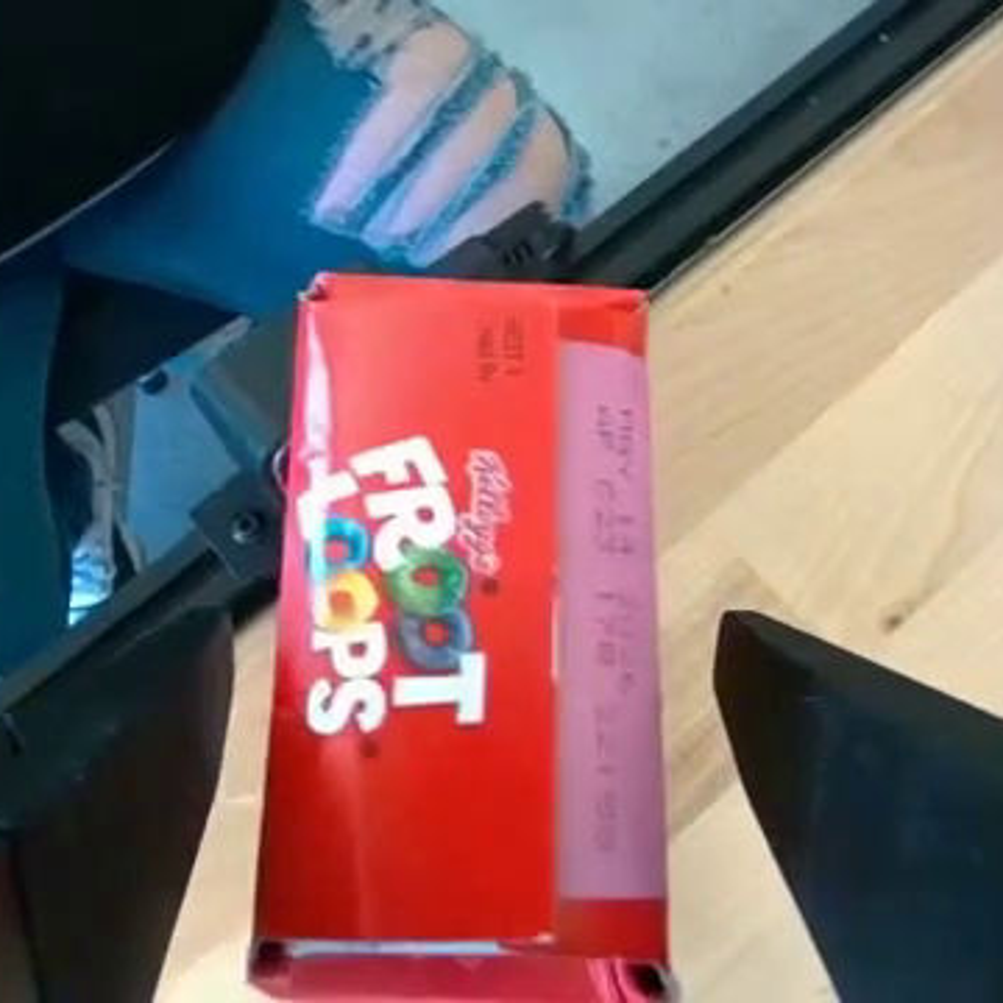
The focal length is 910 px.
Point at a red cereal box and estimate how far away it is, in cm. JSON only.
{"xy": [463, 820], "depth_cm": 8.0}
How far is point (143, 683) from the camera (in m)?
0.08
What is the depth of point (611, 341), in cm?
9.5
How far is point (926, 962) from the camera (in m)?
0.07
